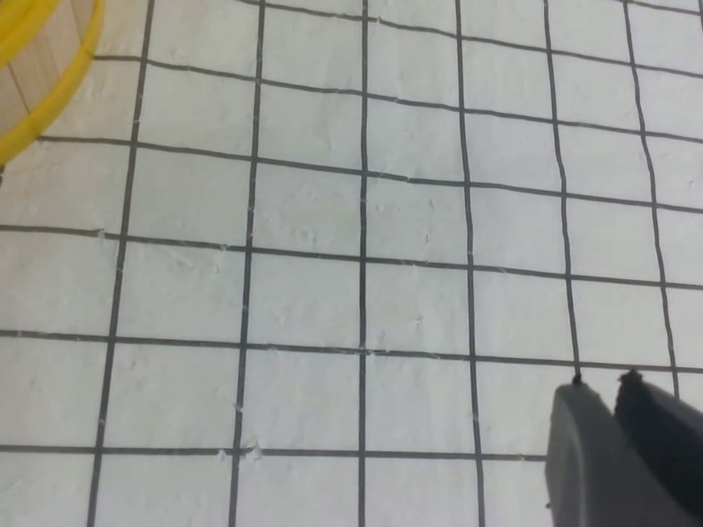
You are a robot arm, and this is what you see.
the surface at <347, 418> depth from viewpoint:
10 inches
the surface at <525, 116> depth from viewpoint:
13 inches
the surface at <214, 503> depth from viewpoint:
9 inches
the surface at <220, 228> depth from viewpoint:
11 inches
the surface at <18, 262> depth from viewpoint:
10 inches
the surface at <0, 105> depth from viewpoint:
9 inches
